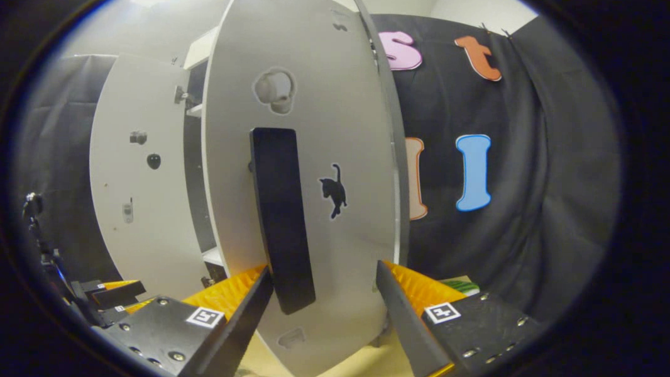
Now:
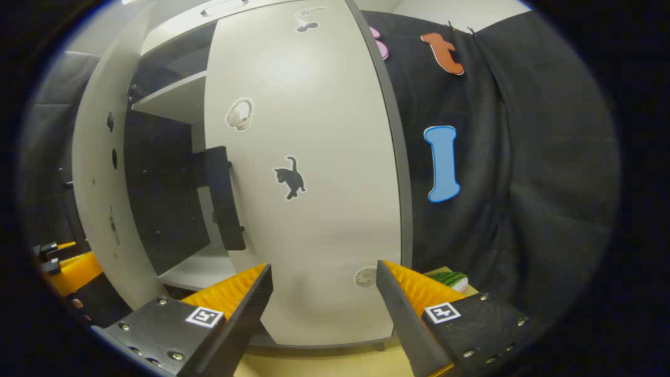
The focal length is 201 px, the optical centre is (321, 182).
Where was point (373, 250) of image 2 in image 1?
[370, 248]
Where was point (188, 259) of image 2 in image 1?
hidden
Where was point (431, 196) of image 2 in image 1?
[459, 205]
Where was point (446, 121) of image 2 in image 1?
[480, 130]
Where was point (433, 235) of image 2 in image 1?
[457, 243]
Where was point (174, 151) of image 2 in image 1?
hidden
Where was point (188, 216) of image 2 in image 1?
hidden
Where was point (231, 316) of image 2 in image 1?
on the gripper
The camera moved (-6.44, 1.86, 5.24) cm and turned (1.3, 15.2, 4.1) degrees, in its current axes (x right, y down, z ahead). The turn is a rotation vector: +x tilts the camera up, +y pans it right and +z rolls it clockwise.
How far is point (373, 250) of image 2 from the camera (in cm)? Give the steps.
Same point in image 1: (370, 248)
Lens distortion: too large to triangulate
Depth by eye ≈ 25.7 cm
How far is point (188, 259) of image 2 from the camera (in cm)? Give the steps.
Same point in image 1: hidden, so can't triangulate
Depth by eye ≈ 40.6 cm
